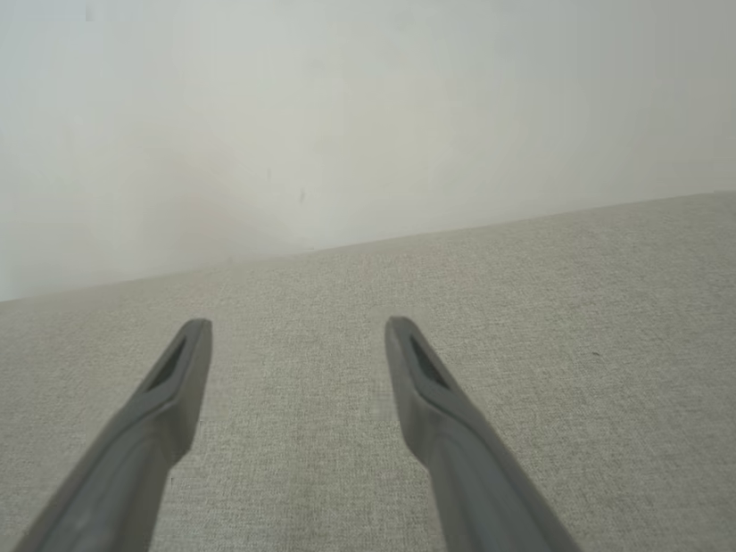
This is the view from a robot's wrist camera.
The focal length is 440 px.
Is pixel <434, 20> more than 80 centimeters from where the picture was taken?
No.
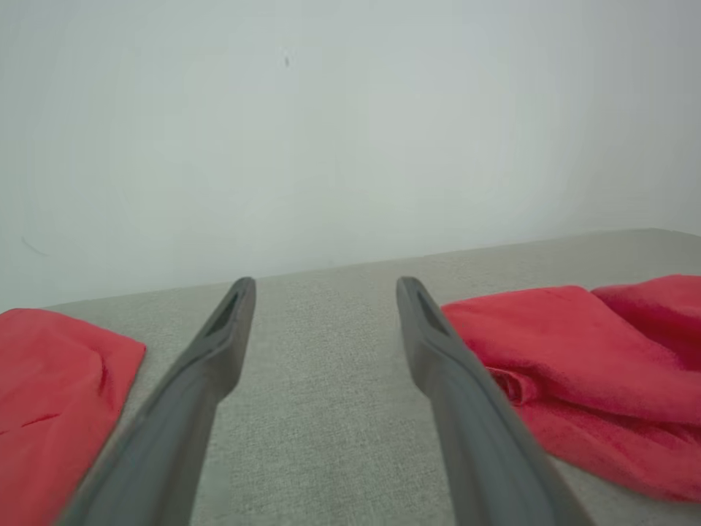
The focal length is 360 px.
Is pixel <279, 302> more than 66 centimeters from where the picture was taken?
No.
